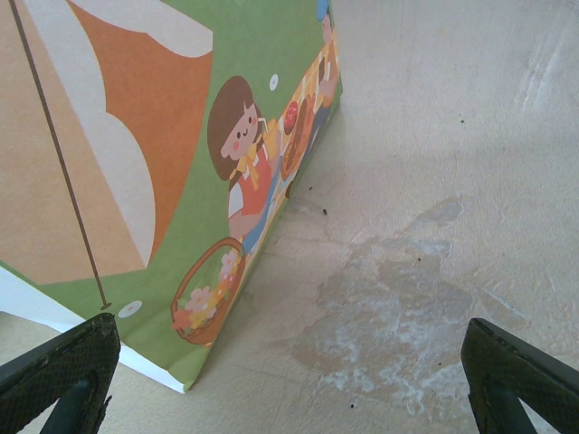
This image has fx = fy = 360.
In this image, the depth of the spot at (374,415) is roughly 0.135 m.
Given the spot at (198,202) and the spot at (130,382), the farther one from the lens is the spot at (130,382).
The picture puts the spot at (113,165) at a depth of 0.088 m.
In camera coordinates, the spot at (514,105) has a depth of 0.226 m.
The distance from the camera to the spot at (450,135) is 0.220 m.
